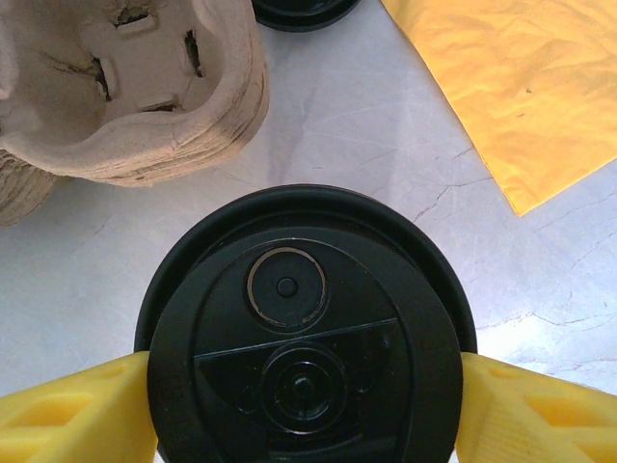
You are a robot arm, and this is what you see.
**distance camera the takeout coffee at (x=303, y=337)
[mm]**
82 millimetres

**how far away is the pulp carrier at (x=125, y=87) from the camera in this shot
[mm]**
177 millimetres

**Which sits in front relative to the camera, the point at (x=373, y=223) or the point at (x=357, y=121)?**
the point at (x=373, y=223)

